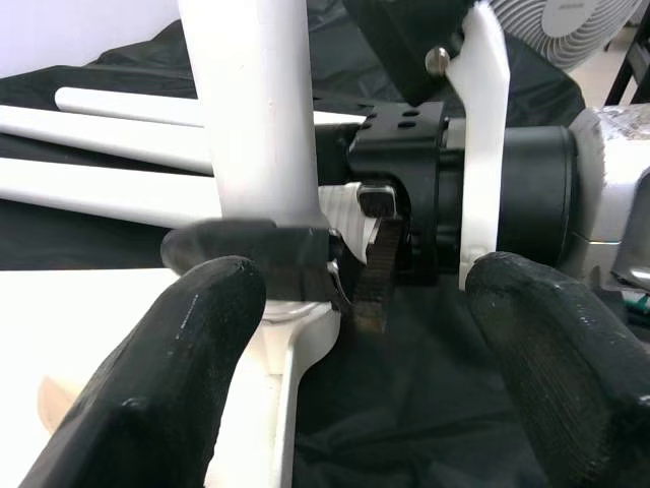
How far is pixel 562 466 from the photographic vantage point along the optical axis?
0.211ft

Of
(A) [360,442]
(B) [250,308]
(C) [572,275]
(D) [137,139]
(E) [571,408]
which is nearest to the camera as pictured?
(E) [571,408]

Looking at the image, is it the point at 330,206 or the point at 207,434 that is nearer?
the point at 207,434

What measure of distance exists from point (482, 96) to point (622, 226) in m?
0.052

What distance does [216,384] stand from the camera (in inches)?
2.74

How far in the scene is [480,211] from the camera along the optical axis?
115 millimetres

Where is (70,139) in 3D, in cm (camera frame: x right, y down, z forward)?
(-20.6, -8.1, 32.2)

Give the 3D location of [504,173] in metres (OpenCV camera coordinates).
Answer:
(0.051, -0.020, 0.121)

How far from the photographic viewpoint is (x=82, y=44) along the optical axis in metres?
0.568

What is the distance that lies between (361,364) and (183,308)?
0.146 m

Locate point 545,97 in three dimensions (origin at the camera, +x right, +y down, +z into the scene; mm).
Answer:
(256, -174, 488)

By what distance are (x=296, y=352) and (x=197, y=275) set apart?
9.4cm

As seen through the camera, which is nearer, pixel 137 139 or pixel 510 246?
pixel 510 246

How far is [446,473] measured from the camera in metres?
0.163

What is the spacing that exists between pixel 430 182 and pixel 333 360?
4.50 inches

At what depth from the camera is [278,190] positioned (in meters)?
0.139

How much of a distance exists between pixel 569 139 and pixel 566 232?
2.7 cm

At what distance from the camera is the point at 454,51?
3.90 inches

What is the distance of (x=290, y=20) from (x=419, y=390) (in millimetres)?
159

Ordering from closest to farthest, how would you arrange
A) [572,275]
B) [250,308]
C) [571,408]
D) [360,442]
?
[571,408] < [250,308] < [572,275] < [360,442]

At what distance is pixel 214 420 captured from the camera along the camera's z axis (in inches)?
2.77

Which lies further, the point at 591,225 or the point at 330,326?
the point at 330,326

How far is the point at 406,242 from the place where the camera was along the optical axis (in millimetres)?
130
